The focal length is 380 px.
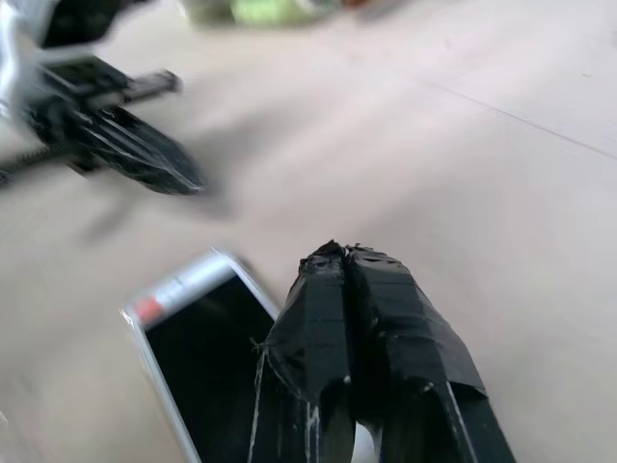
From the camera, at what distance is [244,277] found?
191 mm

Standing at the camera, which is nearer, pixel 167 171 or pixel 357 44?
pixel 167 171

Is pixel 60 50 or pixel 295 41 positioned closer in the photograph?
pixel 60 50

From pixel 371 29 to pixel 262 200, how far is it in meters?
0.230

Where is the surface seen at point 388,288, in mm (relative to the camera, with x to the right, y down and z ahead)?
(16, 11, 71)

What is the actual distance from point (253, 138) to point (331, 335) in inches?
8.70

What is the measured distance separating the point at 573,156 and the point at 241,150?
0.199m

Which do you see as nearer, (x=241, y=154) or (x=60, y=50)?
(x=60, y=50)

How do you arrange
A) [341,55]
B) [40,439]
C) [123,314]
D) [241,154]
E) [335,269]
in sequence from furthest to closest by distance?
[341,55]
[241,154]
[123,314]
[40,439]
[335,269]

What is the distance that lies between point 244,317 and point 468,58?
26.4 cm

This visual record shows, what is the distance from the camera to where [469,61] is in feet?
0.959

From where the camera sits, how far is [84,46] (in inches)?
7.79

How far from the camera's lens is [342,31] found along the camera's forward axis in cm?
36.0

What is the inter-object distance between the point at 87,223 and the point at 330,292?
0.214 m

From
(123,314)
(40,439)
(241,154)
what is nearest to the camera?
(40,439)

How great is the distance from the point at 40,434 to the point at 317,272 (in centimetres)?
15.4

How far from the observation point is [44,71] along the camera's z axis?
0.191 m

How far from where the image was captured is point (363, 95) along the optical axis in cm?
28.1

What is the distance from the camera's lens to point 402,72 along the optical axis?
0.965ft

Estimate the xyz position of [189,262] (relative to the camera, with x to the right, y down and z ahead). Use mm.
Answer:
(-61, 17, 202)

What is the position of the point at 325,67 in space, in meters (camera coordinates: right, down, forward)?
(0.019, -0.138, 0.318)

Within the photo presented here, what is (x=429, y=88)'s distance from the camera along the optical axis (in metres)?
0.276

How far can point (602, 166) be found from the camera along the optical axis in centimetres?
20.4
